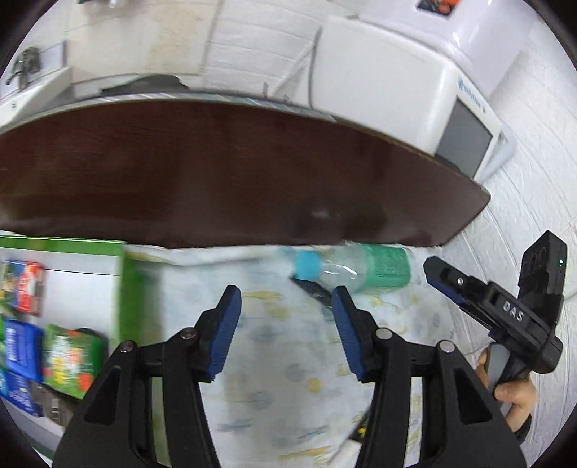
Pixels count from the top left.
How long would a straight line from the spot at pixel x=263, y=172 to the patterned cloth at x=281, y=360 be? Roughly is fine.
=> 7 inches
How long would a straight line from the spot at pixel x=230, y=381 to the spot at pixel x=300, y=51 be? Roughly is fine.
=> 28 inches
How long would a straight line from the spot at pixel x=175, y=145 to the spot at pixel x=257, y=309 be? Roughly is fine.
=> 7 inches
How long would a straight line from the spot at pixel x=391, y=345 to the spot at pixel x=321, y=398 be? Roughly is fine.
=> 7 inches
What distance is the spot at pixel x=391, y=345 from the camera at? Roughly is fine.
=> 3 inches
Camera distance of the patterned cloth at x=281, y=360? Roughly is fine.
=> 8 inches
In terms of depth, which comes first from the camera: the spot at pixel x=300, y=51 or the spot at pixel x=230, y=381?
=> The spot at pixel x=230, y=381
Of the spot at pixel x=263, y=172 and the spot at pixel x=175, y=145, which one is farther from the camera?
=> The spot at pixel x=263, y=172
